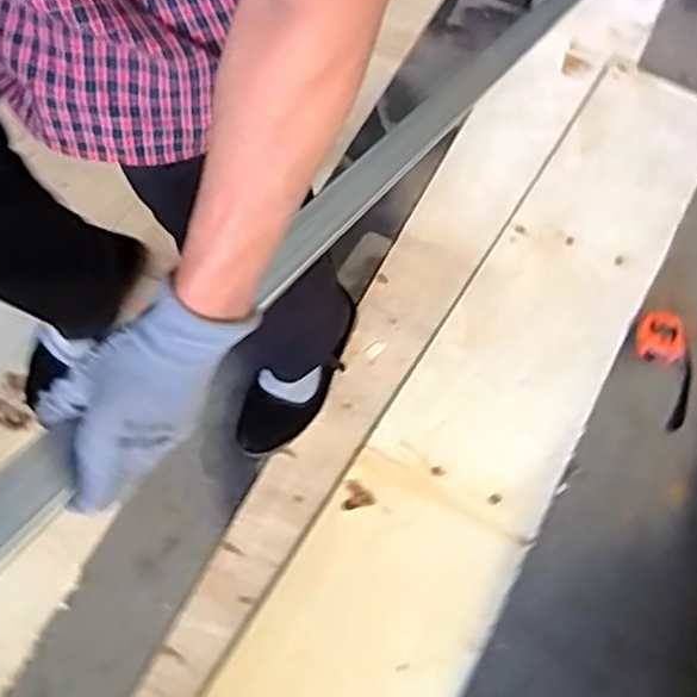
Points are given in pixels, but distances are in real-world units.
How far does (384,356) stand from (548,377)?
0.22 m

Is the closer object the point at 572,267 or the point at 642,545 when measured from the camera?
the point at 642,545

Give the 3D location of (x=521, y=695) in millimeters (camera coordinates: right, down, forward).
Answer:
(186, 365, 818)

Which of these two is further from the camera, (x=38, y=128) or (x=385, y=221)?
(x=385, y=221)

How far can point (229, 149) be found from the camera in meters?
0.37

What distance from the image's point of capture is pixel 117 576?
0.88m

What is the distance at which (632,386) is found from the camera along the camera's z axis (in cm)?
98.0

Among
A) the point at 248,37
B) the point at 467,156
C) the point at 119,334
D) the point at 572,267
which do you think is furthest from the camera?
the point at 467,156

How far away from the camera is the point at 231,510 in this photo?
91.1 cm

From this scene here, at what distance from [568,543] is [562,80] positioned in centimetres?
81.0

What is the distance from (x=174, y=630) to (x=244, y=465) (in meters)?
0.19

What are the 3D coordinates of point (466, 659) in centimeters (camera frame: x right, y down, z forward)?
(13.0, 33.4, 83.5)

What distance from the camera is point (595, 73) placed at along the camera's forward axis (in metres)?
1.26

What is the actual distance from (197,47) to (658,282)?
82.9 centimetres

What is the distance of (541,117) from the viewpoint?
1.22 metres

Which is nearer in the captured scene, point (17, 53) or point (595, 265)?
point (17, 53)

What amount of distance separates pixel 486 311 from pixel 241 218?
2.211ft

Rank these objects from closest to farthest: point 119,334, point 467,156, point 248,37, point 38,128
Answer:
1. point 248,37
2. point 119,334
3. point 38,128
4. point 467,156

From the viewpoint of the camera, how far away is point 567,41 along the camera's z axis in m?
1.29

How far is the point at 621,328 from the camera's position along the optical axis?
3.364 feet

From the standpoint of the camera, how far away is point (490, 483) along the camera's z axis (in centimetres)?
91.0

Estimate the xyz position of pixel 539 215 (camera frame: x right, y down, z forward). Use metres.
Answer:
(0.294, -0.206, 1.104)

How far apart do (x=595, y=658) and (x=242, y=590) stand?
1.287 feet
